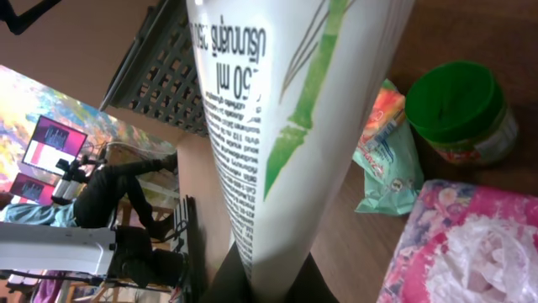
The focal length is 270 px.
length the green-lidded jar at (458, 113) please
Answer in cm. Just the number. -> 9.6
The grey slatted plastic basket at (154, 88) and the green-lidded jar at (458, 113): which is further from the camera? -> grey slatted plastic basket
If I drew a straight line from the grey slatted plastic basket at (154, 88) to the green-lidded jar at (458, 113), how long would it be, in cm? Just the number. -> 45.8
